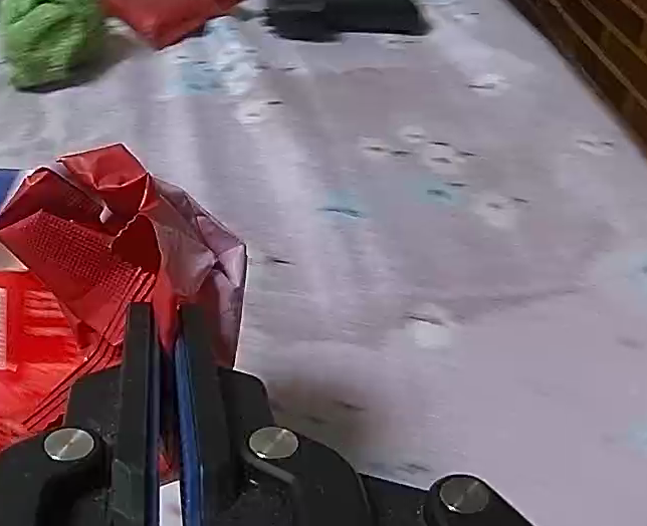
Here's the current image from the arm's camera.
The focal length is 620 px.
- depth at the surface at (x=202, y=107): 33.3cm
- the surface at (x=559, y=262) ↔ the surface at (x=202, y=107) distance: 20.7cm
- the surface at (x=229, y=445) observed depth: 8.6cm
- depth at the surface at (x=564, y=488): 19.0cm
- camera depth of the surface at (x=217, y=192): 28.2cm
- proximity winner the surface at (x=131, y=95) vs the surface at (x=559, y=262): The surface at (x=559, y=262)
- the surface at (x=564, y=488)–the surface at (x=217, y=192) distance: 19.7cm
